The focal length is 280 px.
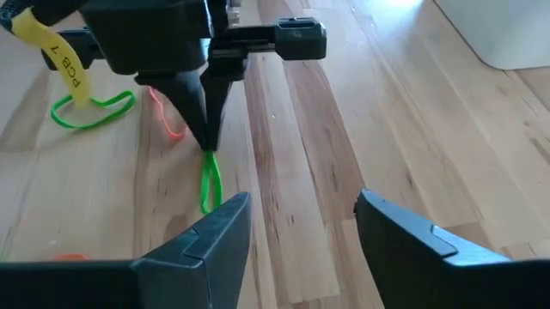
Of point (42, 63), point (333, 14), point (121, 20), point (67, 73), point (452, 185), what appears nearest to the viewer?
point (121, 20)

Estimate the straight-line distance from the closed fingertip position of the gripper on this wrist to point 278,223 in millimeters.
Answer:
107

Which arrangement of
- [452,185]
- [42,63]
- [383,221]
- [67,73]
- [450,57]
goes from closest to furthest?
[383,221] → [67,73] → [452,185] → [42,63] → [450,57]

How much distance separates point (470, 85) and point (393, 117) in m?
0.110

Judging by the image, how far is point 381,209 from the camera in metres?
0.085

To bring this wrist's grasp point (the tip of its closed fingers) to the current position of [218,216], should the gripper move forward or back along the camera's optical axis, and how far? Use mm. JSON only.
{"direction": "back", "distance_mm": 31}

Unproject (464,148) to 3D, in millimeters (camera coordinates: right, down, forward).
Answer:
(172, -7, 258)

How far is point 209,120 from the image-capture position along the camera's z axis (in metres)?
0.219

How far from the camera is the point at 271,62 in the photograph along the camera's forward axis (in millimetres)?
302

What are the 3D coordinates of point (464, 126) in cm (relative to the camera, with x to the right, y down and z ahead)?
(18.1, -2.8, 27.2)

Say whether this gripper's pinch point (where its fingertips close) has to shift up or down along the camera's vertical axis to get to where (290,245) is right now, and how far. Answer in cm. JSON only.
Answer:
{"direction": "down", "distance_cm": 4.8}

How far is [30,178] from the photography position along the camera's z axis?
21.6 cm

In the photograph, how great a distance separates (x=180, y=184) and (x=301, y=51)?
0.137 metres

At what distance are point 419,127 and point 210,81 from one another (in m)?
0.198

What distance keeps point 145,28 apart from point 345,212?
179 mm

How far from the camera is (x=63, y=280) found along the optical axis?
0.111 feet

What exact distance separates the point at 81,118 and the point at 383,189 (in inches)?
10.75

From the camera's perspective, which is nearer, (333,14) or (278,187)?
(278,187)

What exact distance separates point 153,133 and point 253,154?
9.1cm

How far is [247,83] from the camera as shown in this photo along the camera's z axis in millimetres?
284

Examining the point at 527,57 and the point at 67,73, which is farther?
the point at 527,57

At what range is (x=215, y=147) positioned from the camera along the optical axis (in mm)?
233

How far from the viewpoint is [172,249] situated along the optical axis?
6.1 centimetres

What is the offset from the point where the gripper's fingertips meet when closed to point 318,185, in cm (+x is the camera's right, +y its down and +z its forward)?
(2.1, 0.7, 12.0)

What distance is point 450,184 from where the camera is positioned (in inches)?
9.35

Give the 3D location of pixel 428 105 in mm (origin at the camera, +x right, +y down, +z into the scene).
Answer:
(151, -51, 283)

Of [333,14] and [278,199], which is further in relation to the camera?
[333,14]
